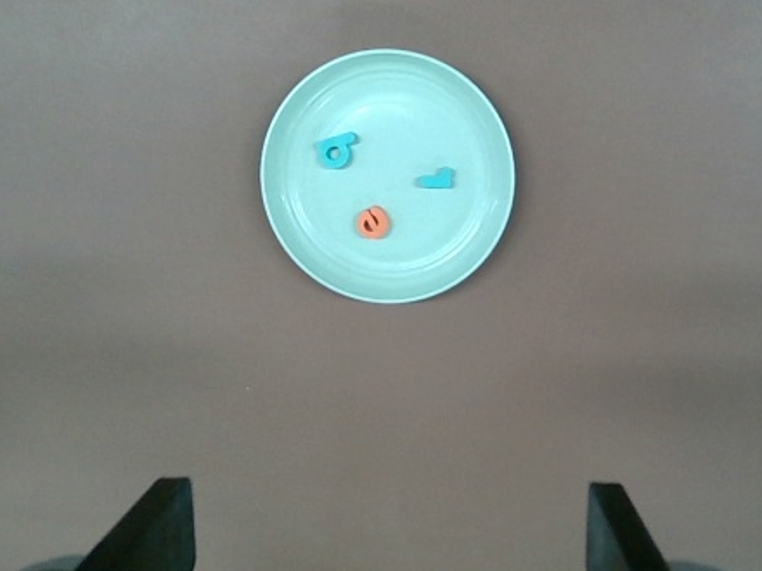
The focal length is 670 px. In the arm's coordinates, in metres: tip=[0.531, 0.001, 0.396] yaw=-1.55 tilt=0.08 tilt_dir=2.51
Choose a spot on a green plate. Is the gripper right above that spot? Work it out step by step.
Green plate: pixel (400, 97)
Going straight down, the gripper lands at: (445, 242)
Offset right in the picture ~ -0.034 m
Offset up in the picture ~ 0.116 m
Picture right, in the arm's axes = (cos(yaw), sin(yaw)) = (cos(-1.55), sin(-1.55)) = (0.021, -1.000)
Picture up, in the arm's axes = (-sin(yaw), cos(yaw)) = (1.000, 0.021)
Move = offset right * picture right + offset up * picture up = -0.034 * (0.021, -1.000) + 0.116 * (1.000, 0.021) = (0.115, 0.036) m
Goal = tip + move = (0.531, 0.001) + (0.115, 0.036) = (0.646, 0.037) m
Length of the move = sqrt(0.115**2 + 0.036**2) = 0.121 m
Lined up (within 0.02 m)? 0.121 >= 0.02, so no
